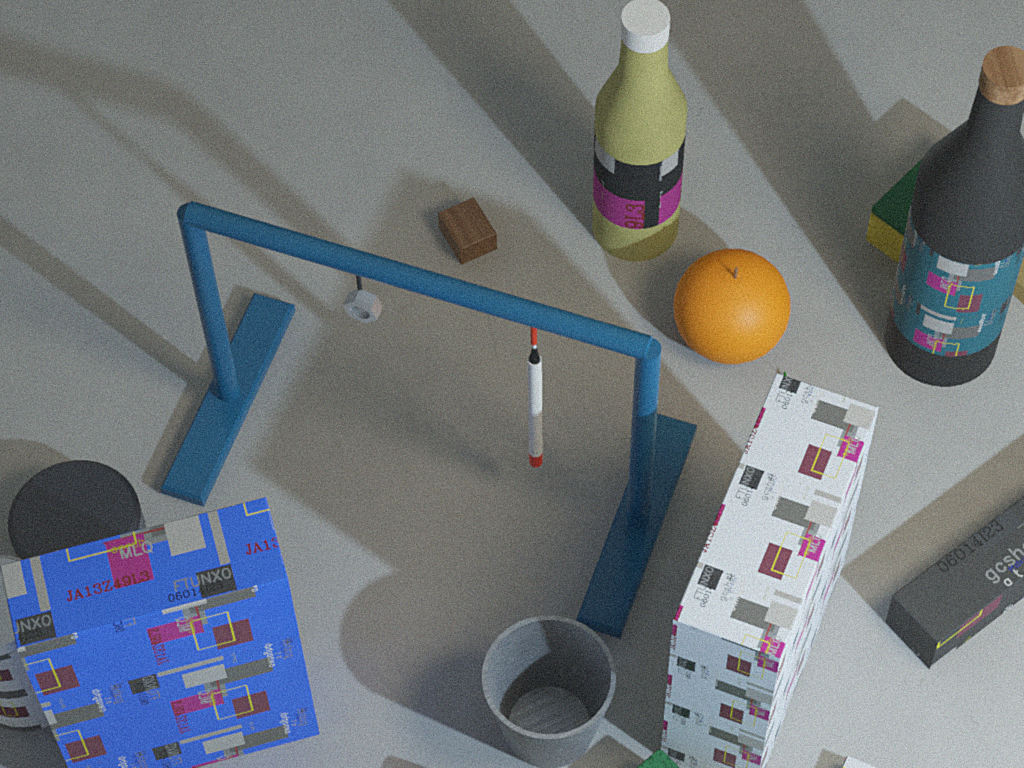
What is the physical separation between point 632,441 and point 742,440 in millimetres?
159

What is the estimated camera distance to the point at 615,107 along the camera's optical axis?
5.375 ft

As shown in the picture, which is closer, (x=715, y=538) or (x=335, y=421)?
(x=715, y=538)

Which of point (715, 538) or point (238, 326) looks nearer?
point (715, 538)

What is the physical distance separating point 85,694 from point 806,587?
0.412m

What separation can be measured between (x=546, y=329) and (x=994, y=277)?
31.0cm

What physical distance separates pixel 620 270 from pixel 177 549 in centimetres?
46.9

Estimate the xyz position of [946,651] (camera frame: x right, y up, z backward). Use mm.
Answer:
(272, -168, -1602)

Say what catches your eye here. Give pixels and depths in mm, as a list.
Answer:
- box (165, 643): 1426 mm
- can (72, 508): 1636 mm

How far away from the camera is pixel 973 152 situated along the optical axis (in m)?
1.523

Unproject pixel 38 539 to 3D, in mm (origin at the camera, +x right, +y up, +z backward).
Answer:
(-301, -99, -1625)

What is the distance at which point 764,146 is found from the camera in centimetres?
181.4

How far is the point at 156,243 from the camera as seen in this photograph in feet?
5.838

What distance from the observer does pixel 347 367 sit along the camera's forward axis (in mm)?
1727

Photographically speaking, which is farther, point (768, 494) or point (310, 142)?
point (310, 142)

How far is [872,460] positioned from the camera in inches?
66.34

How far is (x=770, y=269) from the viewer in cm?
168.7

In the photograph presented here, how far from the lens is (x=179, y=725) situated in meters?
1.522
